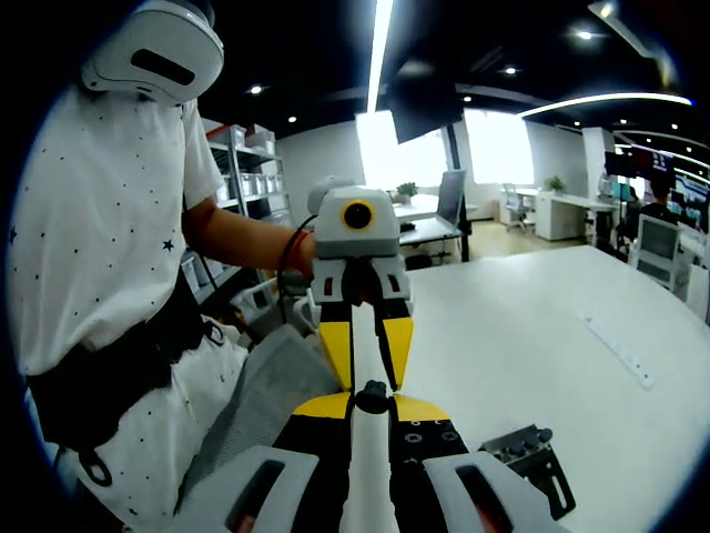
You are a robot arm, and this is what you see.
The camera sees point (236, 131) at a depth of 1.7 m.
Looking through the camera, point (399, 204) is about 3.1 m away.
The estimated depth of point (298, 119) from the camera is 3.7 m.
The camera's distance to point (388, 169) comes out to 4.2 m.
Between point (281, 201) and point (221, 450), the more distant from the lens is point (281, 201).
